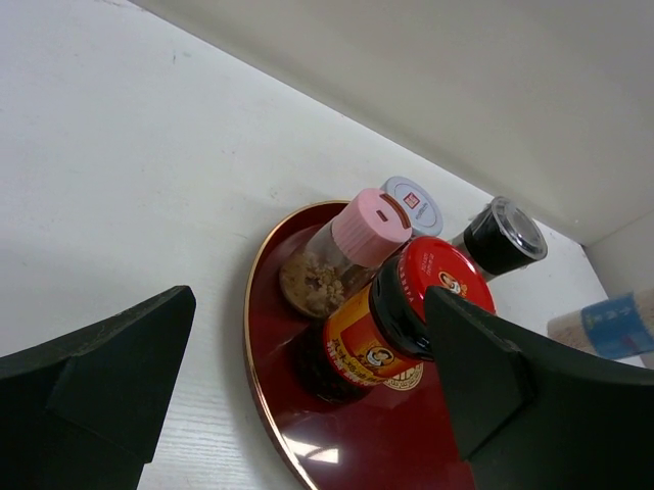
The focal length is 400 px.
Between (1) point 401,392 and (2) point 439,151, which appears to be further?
(2) point 439,151

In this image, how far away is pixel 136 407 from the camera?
4.15 inches

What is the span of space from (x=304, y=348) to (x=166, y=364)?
167 mm

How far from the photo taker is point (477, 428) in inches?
3.97

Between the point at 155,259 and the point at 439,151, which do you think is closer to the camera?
the point at 155,259

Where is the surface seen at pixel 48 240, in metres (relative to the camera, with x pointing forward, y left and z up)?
(0.255, 0.175, 0.007)

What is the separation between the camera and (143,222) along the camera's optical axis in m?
0.298

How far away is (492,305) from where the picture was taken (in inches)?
8.94

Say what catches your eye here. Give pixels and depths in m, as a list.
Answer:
- pink-capped bottle [373, 228]: 0.256 m

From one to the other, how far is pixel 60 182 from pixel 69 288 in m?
0.085

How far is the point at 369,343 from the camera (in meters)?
0.233

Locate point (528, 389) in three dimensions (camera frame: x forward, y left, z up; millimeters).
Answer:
(76, -40, -27)

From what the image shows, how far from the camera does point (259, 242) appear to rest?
1.142 ft

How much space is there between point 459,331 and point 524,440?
38 millimetres

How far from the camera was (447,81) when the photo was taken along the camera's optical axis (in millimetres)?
538

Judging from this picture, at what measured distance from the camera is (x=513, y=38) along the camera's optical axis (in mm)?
489

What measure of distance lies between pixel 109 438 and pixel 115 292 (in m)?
0.189

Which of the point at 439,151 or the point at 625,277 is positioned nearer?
the point at 439,151
